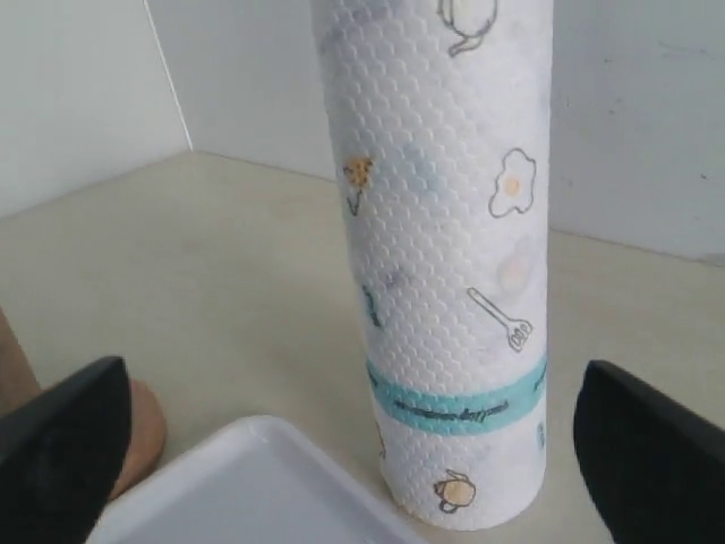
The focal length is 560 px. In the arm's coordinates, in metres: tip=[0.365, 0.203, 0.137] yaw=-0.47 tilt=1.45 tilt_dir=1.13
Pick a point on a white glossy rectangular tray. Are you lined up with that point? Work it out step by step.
White glossy rectangular tray: pixel (257, 482)
Spot straight below the gripper: below the picture
Offset right in the picture ≈ -0.082 m
Offset up in the picture ≈ 0.113 m
Picture right, in the arm's axes = (cos(yaw), sin(yaw)) = (cos(-0.47), sin(-0.47)) = (0.892, -0.453)
Picture up, in the arm's axes = (-sin(yaw), cos(yaw)) = (0.453, 0.892)
Move = offset right × picture right + offset up × picture up = -0.082 × (0.892, -0.453) + 0.113 × (0.453, 0.892) = (-0.022, 0.138) m
New position = tip + move = (0.365, 0.203) + (-0.022, 0.138) = (0.343, 0.341) m
Length of the move = √((-0.022)² + 0.138²) = 0.140 m
Lined up (within 0.02 m)? 0.140 ≥ 0.02, so no
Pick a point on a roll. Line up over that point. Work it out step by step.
Roll: pixel (436, 85)
Spot straight below the gripper: below the picture
Offset right in the picture ≈ 0.033 m
Offset up in the picture ≈ 0.080 m
Picture right, in the arm's axes = (cos(yaw), sin(yaw)) = (cos(-0.47), sin(-0.47)) = (0.892, -0.453)
Picture up, in the arm's axes = (-sin(yaw), cos(yaw)) = (0.453, 0.892)
Move = offset right × picture right + offset up × picture up = 0.033 × (0.892, -0.453) + 0.080 × (0.453, 0.892) = (0.066, 0.056) m
New position = tip + move = (0.365, 0.203) + (0.066, 0.056) = (0.431, 0.259) m
Length of the move = √(0.066² + 0.056²) = 0.087 m
Lined up before the move (within 0.02 m)? 0.087 ≥ 0.02, so no
